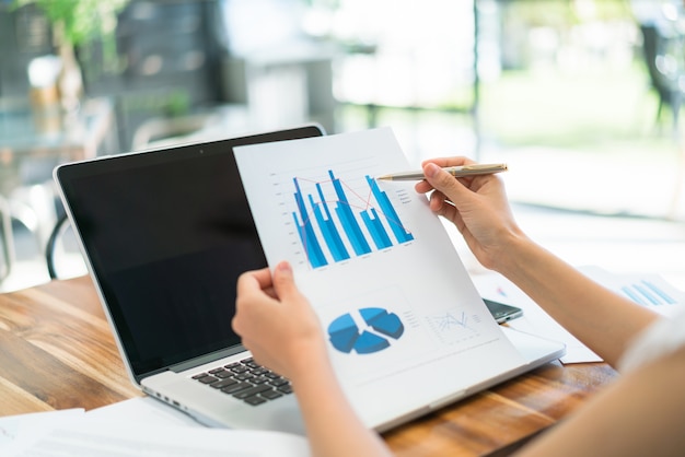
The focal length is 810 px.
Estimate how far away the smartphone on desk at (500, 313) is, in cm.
112.0
